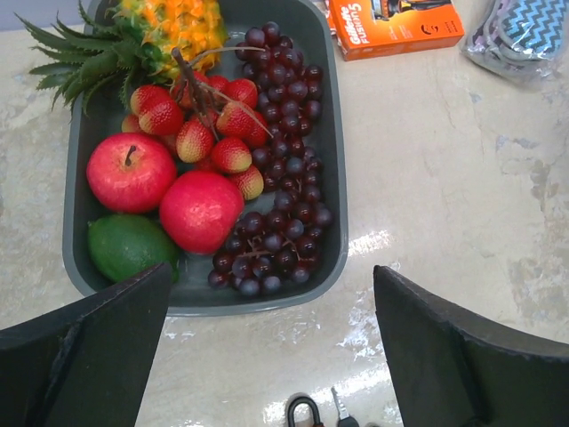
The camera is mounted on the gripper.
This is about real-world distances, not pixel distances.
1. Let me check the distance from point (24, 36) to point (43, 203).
distance from point (24, 36) to point (43, 203) is roughly 20.0 cm
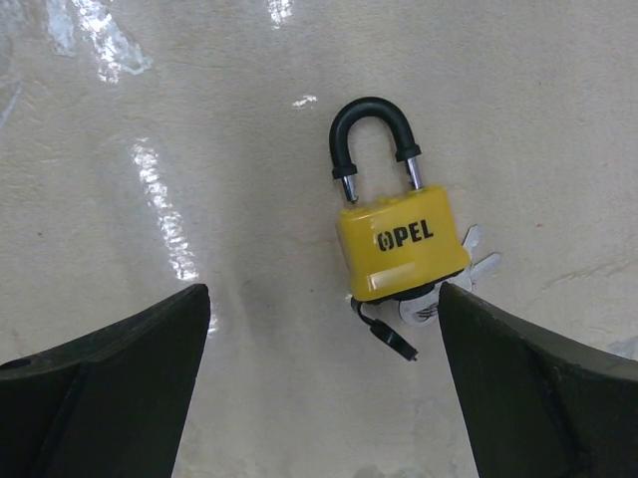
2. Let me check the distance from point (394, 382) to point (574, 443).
distance from point (394, 382) to point (574, 443) is roughly 13.8 cm
